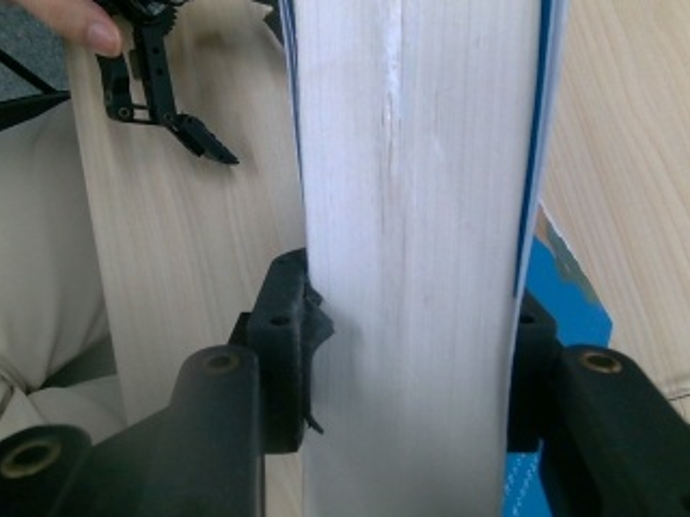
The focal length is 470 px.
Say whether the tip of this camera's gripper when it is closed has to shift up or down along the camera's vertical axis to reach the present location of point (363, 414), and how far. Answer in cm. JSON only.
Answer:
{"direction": "down", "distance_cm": 2.3}

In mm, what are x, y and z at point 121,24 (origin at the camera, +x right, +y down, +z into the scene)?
(-112, -117, 232)

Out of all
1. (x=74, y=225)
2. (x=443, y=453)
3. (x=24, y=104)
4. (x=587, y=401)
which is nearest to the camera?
(x=587, y=401)

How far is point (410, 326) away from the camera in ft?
0.266

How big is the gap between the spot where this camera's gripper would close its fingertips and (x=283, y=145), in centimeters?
21.3

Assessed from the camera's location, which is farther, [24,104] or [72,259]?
[24,104]

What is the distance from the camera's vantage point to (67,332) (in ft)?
1.275

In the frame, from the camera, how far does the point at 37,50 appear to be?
3.318 feet

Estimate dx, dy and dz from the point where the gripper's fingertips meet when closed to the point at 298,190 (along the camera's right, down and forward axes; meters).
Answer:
(-0.038, -0.049, 0.185)

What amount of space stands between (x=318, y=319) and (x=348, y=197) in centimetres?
2.3

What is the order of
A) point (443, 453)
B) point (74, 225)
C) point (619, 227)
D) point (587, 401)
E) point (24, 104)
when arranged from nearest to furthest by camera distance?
1. point (587, 401)
2. point (443, 453)
3. point (619, 227)
4. point (74, 225)
5. point (24, 104)

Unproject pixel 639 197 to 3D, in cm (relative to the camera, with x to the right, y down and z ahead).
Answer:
(19.2, -4.0, 30.5)

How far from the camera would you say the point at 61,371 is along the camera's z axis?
0.417m

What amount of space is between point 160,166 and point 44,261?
151mm

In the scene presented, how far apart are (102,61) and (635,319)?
338mm

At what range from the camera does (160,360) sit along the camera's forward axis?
0.271m

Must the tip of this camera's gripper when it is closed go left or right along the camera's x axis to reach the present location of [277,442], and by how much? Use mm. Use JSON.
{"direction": "left", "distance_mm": 20}

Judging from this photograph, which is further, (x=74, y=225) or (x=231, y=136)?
(x=74, y=225)

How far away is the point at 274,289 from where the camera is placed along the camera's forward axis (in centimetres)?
8.7

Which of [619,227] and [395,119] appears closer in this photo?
[395,119]

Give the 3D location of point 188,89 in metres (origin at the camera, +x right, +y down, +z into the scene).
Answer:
(-0.103, -0.111, 0.306)

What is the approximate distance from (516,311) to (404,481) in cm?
3.8

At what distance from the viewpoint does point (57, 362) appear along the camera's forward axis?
39.6 cm

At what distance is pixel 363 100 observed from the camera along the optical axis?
2.96 inches

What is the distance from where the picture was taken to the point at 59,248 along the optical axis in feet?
1.204

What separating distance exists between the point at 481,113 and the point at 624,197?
0.283 m

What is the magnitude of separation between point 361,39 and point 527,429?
72mm
